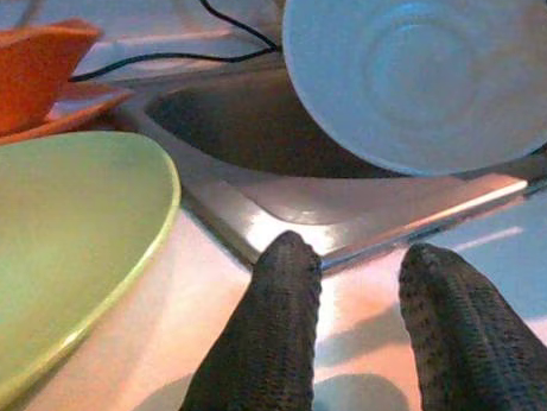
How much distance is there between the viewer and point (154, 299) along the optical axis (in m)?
0.147

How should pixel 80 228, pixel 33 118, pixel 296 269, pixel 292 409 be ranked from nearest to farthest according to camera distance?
pixel 292 409, pixel 296 269, pixel 80 228, pixel 33 118

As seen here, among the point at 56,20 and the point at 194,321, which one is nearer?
the point at 194,321

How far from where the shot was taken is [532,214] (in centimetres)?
17.9

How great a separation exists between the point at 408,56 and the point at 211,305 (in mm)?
187

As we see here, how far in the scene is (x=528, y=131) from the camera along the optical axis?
0.228 meters

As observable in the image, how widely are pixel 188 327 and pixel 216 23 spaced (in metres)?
0.502

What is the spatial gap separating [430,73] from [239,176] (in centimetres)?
12.0

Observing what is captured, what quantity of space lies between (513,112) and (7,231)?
23.5cm

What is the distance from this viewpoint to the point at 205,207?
197mm

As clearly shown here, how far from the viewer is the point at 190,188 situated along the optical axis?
0.214 m

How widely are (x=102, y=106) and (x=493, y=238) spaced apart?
26.6 cm

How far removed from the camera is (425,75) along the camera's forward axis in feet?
0.851

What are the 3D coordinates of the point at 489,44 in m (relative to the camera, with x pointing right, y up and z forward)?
(0.114, 0.085, 0.246)

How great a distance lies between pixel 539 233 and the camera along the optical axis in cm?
16.6

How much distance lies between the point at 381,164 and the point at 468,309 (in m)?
0.175

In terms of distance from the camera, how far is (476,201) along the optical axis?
0.185 metres

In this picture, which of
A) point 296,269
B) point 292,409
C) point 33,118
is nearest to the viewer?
point 292,409

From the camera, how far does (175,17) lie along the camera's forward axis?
558mm

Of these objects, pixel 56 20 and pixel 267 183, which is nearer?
pixel 267 183

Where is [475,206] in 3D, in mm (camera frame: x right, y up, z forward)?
(79, 0, 183)

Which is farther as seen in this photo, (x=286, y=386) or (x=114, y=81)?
(x=114, y=81)

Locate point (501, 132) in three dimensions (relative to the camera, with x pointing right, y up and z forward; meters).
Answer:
(0.116, 0.037, 0.236)
